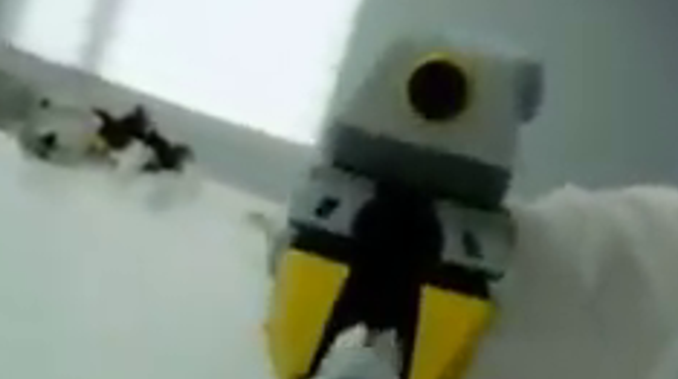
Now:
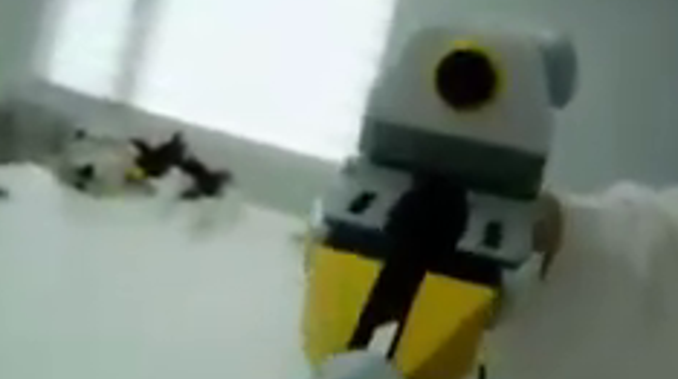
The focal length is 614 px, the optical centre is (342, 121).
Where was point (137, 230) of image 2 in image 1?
[97, 200]
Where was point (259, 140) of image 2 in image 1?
[219, 116]
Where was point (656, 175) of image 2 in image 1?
[608, 176]
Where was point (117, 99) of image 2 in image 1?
[83, 69]
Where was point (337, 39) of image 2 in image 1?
[305, 21]
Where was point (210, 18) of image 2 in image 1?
out of view
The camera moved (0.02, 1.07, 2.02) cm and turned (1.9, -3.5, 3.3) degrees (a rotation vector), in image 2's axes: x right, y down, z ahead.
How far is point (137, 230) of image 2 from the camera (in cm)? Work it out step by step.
In image 1: (97, 200)
Lens distortion: too large to triangulate
Estimated depth ≈ 135.4 cm
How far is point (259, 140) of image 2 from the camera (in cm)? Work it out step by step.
In image 1: (219, 116)
Lens distortion: small
Corrected for the turn = (219, 116) rotated by (-1.9, 3.5, -3.3) degrees = (258, 142)
Parallax in y = 142 - 140 = 2 px, too small to triangulate
Estimated depth ≈ 258.0 cm
